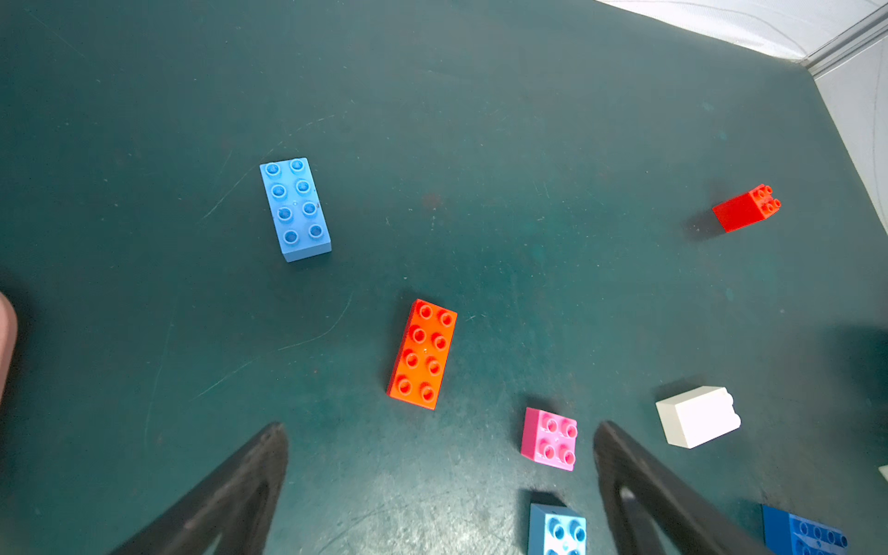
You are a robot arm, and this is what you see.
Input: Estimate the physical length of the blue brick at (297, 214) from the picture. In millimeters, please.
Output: 67
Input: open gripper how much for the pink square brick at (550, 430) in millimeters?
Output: 36
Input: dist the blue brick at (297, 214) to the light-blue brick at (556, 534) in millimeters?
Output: 263
